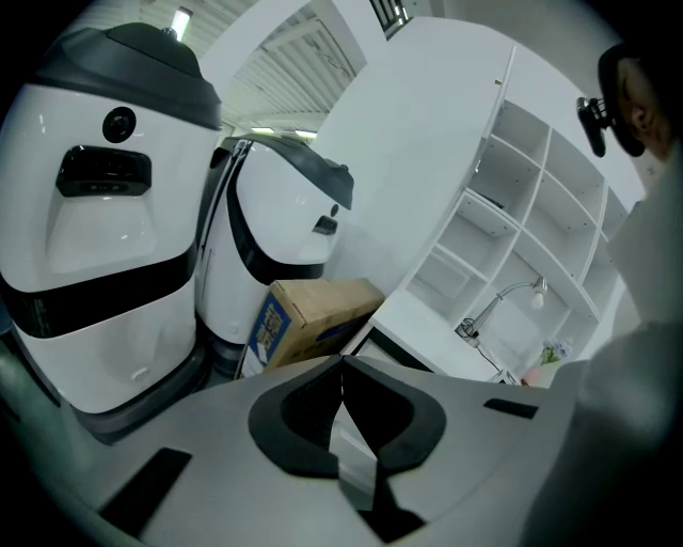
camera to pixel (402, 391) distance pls 6.1 cm
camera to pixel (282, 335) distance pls 37.6 cm
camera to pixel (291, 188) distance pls 44.3 cm
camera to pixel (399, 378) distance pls 7.2 cm
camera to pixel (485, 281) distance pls 49.3 cm
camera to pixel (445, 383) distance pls 6.2 cm
